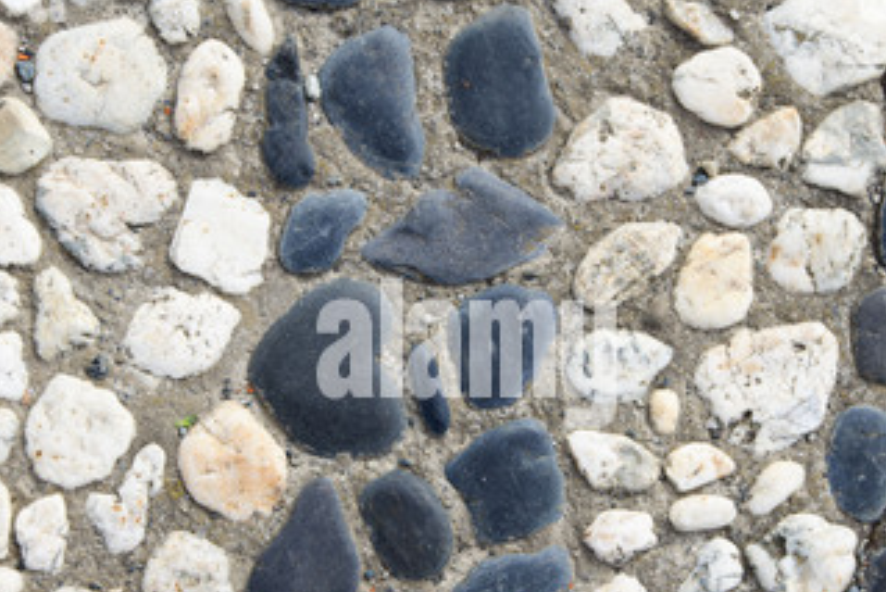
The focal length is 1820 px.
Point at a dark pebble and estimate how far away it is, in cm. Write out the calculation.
Pixel: (465, 232)
Opposite edges: (362, 254), (556, 215)
Size in the image = sqrt((556 - 362)^2 + (254 - 215)^2) = 198 px
Real size ≈ 7.5 cm
Distance from the camera = focal length * real size / size in the image = 1820 * 7.5 / 198 = 68.9 cm
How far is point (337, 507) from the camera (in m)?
0.683
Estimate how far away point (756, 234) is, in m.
0.696
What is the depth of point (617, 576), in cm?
68.9
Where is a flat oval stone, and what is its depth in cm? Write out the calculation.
Pixel: (323, 376)
Opposite edges: (318, 287), (345, 451)
Size in the image = sqrt((345 - 318)^2 + (451 - 287)^2) = 166 px
Real size ≈ 6.2 cm
Distance from the camera = focal length * real size / size in the image = 1820 * 6.2 / 166 = 68.0 cm
